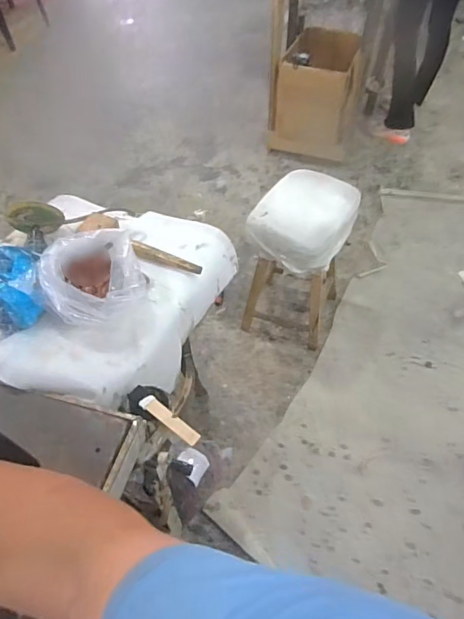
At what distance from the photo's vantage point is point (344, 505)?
53.63 inches

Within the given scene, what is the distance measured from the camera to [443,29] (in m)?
2.23

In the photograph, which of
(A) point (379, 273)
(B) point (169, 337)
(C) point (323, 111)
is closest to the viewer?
(B) point (169, 337)

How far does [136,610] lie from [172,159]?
2536mm

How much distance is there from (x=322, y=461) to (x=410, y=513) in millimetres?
284

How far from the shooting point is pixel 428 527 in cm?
134.2

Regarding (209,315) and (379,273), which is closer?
(209,315)

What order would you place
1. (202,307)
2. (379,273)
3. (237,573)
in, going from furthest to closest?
(379,273) → (202,307) → (237,573)

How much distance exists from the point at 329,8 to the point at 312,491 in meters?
2.15

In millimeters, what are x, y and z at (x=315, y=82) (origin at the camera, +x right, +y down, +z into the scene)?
(375, -1016, 2120)

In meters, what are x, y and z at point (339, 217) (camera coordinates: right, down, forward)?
(0.305, -0.261, 1.342)

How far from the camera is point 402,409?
152.7cm

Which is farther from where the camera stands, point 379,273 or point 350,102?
point 350,102

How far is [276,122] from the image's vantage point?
2.28 m

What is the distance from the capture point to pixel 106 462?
735 mm

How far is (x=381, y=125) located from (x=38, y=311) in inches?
87.83

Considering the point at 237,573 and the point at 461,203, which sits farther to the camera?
the point at 461,203

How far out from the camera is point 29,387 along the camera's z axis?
822mm

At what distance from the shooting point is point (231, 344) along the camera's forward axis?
1.72 m

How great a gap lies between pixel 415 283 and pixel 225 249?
1079 mm

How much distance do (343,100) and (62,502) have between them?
7.362ft

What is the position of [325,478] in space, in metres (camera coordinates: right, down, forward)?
(0.280, 0.505, 1.409)

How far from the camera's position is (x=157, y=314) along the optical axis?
0.95 metres
